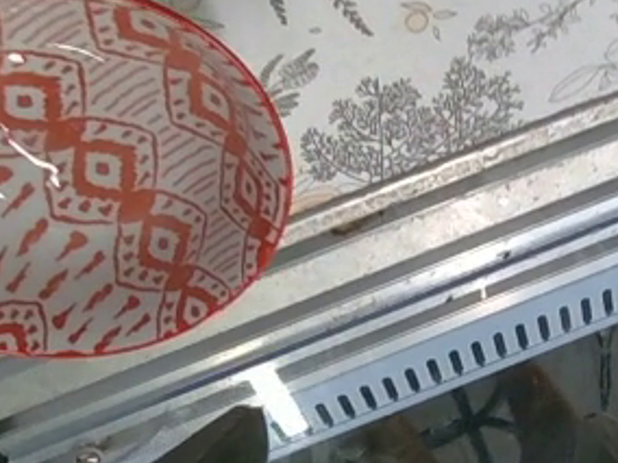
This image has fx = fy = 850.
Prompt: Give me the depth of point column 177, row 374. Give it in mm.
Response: 364

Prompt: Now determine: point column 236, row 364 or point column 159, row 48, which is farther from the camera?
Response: point column 236, row 364

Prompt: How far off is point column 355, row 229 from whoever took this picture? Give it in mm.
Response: 334

